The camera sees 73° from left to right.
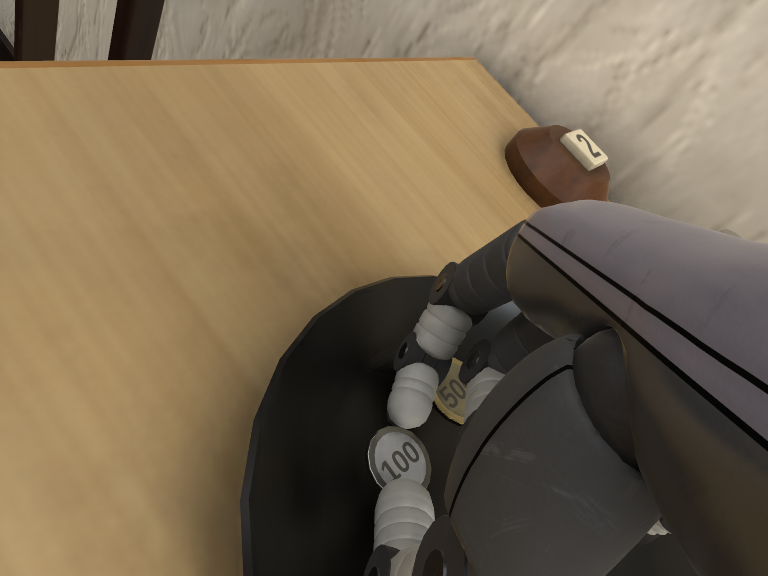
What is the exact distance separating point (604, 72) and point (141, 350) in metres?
0.375

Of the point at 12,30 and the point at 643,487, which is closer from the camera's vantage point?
the point at 643,487

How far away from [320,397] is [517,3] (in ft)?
1.242

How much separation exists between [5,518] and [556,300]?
12.4 centimetres

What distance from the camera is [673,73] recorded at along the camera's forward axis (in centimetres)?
35.9

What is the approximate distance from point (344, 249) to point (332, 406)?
0.255 ft

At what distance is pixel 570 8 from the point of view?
385 mm

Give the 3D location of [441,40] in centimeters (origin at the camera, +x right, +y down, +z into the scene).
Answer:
(5.0, -21.6, 45.5)

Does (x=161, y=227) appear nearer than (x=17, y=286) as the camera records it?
No

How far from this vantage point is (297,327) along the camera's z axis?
0.594 ft

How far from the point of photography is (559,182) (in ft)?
1.057

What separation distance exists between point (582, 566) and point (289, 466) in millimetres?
80

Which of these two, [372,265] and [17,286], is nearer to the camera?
[17,286]

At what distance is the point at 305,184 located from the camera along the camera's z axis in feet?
0.743

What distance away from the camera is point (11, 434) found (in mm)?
122

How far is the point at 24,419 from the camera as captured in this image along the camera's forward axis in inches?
4.91

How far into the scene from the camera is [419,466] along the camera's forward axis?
15.9cm

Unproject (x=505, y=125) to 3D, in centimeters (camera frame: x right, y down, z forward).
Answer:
(8.8, -11.7, 37.7)

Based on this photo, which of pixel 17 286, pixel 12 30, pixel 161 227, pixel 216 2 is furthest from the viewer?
pixel 12 30

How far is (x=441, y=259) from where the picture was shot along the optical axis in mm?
246

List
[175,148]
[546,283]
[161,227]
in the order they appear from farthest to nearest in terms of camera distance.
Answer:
1. [175,148]
2. [161,227]
3. [546,283]

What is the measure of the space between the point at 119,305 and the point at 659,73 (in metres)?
0.376

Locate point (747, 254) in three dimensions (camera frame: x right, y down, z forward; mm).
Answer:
(45, -4, 64)
